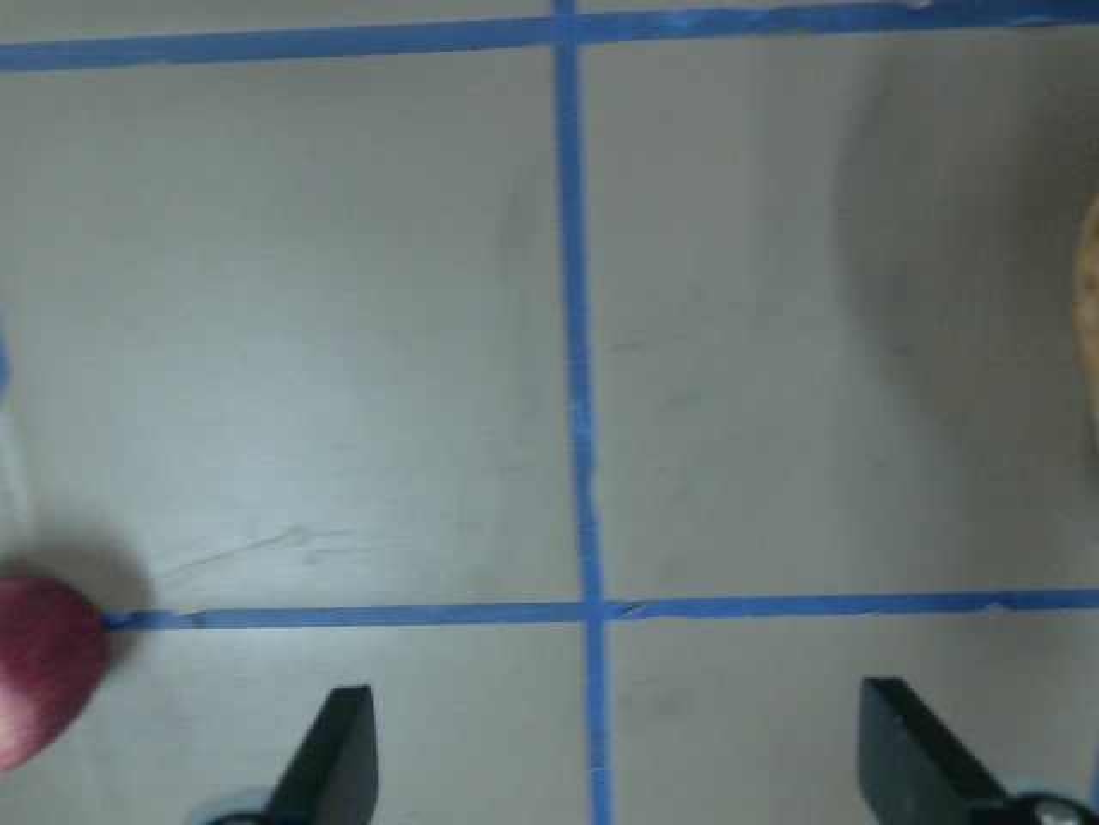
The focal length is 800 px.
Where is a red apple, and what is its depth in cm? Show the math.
Pixel: (55, 652)
Opposite edges: (54, 581), (54, 738)
Size in the image = 738 - 581 = 157 px
Real size ≈ 6.7 cm
Depth = focal length · real size / size in the image = 800 · 6.7 / 157 = 34.1 cm
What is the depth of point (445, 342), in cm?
32.1
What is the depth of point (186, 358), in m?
0.325
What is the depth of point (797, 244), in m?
0.307
